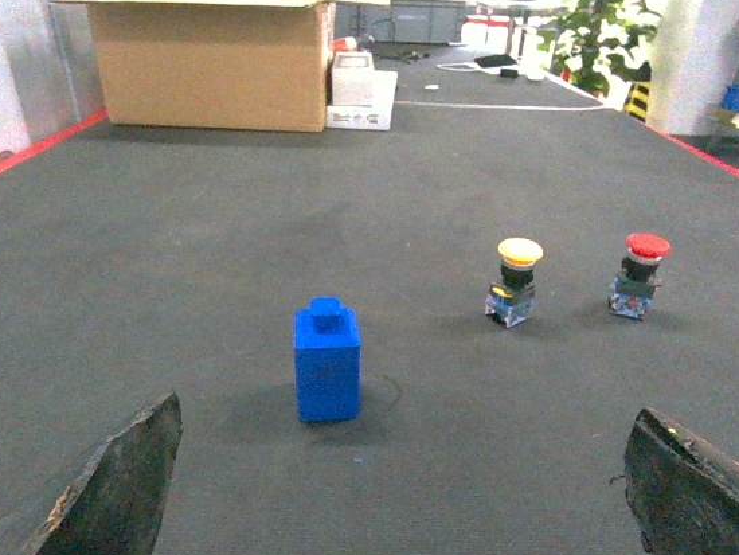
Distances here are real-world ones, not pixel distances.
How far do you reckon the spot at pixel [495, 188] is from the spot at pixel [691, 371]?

Looks like 19.0 in.

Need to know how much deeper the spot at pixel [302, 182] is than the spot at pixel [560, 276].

It's 10.8 in deeper.

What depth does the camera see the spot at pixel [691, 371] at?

It's about 18.6 in away.

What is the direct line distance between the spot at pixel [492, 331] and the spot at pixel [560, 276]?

Roughly 6.1 in in a straight line.

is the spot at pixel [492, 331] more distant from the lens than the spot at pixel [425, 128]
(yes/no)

No

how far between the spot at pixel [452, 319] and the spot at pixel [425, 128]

My estimate is 31.5 in.

